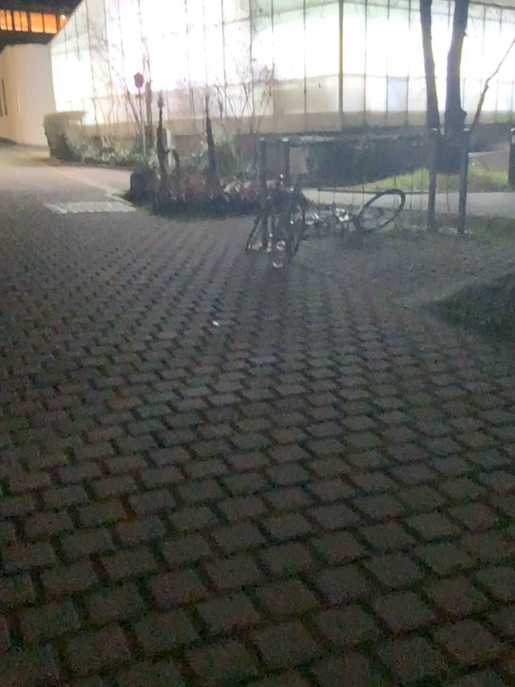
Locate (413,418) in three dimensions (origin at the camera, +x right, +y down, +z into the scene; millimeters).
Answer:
(795, 384, 3903)

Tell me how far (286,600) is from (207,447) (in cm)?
123

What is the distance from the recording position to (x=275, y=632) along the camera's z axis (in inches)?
88.1

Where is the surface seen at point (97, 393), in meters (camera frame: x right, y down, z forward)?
(-0.88, 0.28, 4.29)

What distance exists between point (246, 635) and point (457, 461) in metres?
1.53

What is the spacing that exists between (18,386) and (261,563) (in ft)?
7.73

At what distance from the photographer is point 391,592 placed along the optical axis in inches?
95.6

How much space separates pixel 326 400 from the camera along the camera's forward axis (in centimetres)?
414

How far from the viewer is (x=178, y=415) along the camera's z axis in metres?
3.94

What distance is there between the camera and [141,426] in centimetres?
381

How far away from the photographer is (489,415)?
3955 mm

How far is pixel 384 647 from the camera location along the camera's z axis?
2.17m

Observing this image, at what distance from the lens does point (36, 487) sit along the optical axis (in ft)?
10.4

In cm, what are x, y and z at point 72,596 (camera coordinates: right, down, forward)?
(-58, 79, 241)

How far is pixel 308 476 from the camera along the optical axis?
10.6 ft
